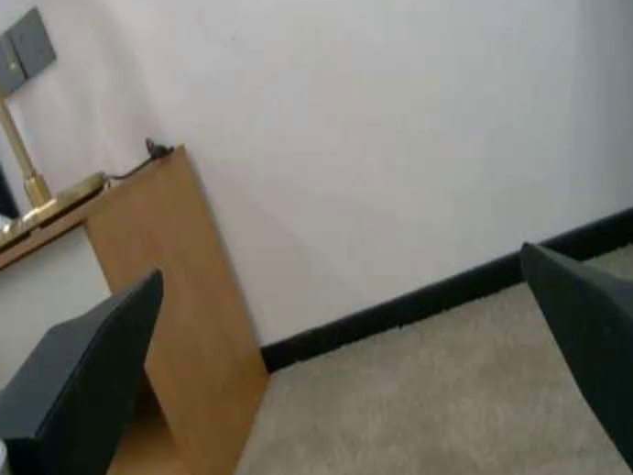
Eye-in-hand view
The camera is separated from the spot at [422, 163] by 856mm.
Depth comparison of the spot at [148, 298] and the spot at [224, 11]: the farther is the spot at [224, 11].
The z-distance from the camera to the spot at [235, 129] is 916mm.
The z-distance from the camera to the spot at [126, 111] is 957mm.
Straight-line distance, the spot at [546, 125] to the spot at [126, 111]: 830mm.
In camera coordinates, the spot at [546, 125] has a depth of 793mm.
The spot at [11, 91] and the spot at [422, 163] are 922mm apart.
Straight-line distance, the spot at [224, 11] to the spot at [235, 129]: 173mm.
